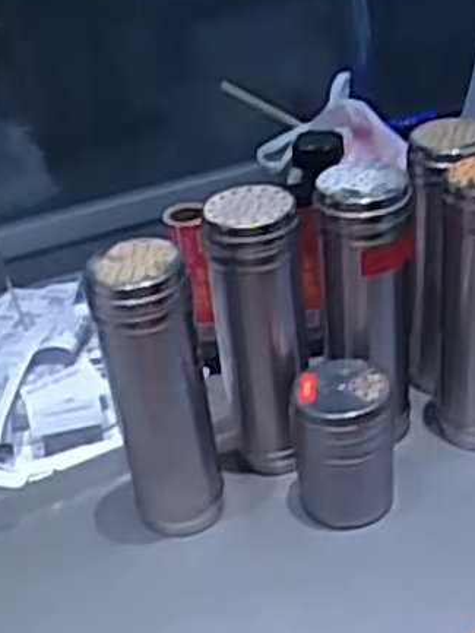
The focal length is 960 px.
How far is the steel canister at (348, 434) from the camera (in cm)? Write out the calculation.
Endpoints: (342, 359), (342, 530)
Actual size ~ 11.6 cm
Size in pixels = 530 - 359 = 171 px
Depth = focal length * actual size / size in pixels = 960 * 11.6 / 171 = 65.1 cm
